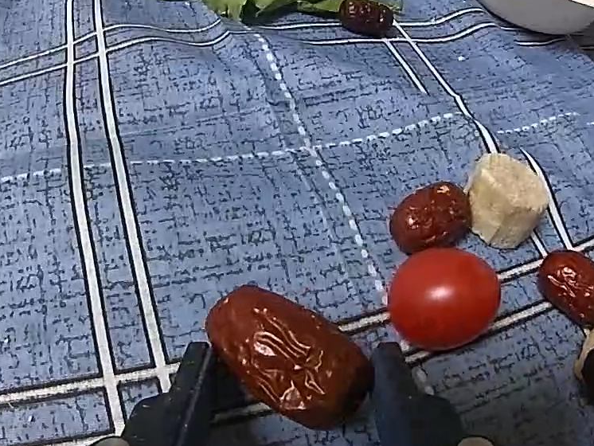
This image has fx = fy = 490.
Give three numbers, x, y, z, in inches: the position of the large red date relative to the camera, with axes x forward, y left, z up.
(4.4, 0.1, -1.2)
In the camera's frame, with x forward, y left, z up, what is the (x, y, z) position of the bigger beige chunk in inches?
(5.9, -2.7, 0.4)
